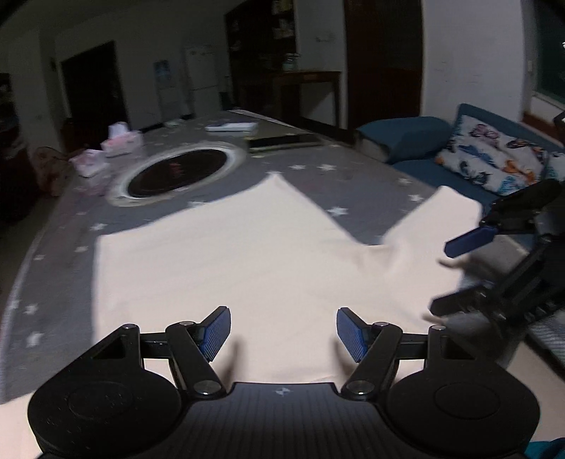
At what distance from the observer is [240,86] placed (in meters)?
2.366

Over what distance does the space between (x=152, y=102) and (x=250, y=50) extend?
1.912 meters

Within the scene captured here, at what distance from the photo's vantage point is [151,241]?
297 mm

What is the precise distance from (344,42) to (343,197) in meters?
2.421

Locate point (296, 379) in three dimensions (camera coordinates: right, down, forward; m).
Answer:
(0.009, 0.090, 0.165)

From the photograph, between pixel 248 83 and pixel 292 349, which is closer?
pixel 292 349

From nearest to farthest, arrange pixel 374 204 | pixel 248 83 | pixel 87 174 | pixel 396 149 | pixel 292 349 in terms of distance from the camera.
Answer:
pixel 292 349
pixel 374 204
pixel 87 174
pixel 396 149
pixel 248 83

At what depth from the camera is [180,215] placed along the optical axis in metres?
0.335

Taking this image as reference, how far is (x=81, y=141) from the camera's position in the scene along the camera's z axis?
120.63 inches

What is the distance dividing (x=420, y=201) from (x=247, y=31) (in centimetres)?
444.0

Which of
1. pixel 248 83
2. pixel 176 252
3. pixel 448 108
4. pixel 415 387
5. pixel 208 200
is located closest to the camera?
pixel 415 387

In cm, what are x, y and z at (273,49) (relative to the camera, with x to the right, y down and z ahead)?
(-14.3, -273.7, 284.2)

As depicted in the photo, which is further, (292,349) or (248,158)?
(248,158)

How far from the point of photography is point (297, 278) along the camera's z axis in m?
0.237

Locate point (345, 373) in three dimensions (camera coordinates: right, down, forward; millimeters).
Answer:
(43, 87, 165)

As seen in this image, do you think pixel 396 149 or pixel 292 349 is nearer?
pixel 292 349

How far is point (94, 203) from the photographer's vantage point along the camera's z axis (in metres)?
0.432

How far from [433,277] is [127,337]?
0.250 m

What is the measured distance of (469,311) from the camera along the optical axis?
0.447 ft

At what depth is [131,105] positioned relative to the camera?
137.93 inches

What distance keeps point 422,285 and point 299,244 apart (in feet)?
0.431

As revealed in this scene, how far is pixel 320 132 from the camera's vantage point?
2.806m

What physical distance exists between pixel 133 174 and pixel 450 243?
628 mm
